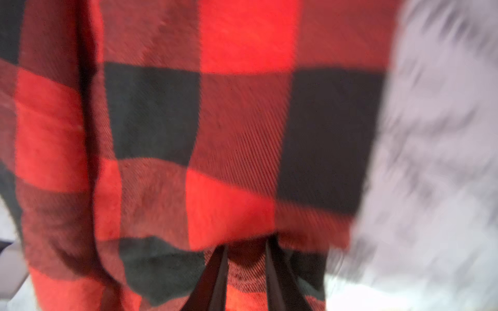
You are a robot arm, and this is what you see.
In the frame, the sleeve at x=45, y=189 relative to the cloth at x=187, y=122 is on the left.
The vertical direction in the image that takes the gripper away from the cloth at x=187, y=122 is down.
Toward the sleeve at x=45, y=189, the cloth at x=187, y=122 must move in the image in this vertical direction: down.
